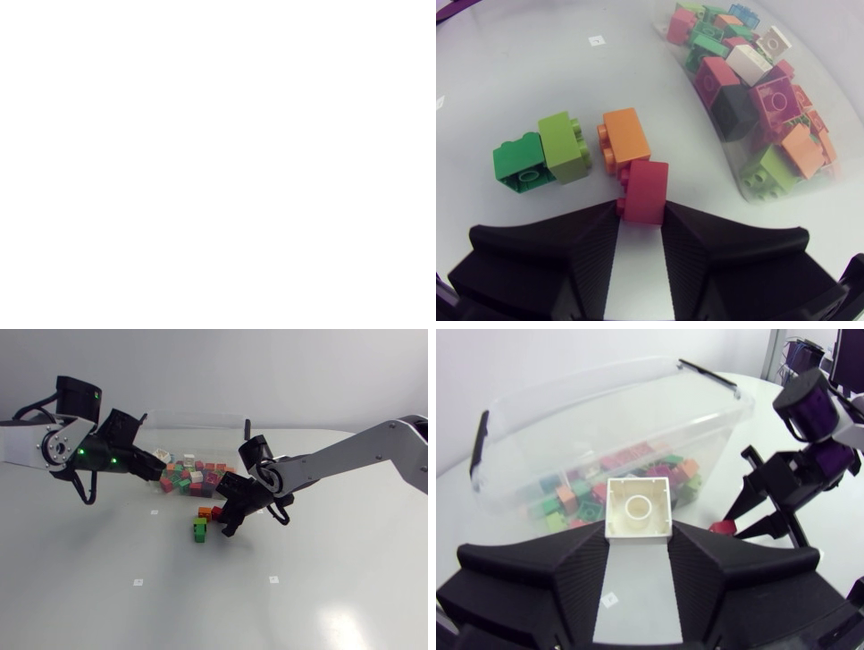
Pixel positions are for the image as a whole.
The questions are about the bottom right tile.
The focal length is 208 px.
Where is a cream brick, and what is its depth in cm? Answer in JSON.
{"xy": [638, 506], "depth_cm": 9.9}
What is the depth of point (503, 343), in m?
0.331
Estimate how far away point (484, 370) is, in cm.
33.9
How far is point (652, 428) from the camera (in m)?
0.373
